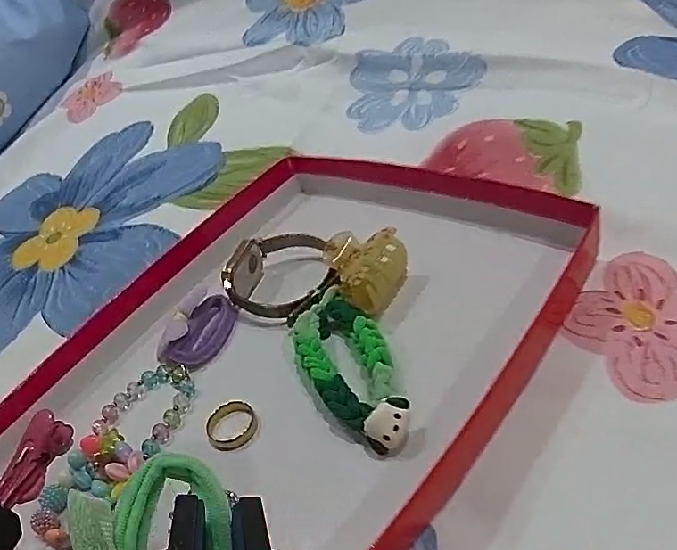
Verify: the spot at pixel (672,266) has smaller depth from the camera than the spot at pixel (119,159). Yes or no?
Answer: yes
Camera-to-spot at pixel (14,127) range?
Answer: The camera is 56.3 centimeters from the spot at pixel (14,127).
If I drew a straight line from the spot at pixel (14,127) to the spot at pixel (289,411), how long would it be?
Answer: Looks like 54.7 centimeters.
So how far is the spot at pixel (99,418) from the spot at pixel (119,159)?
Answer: Straight line: 27.4 centimeters.
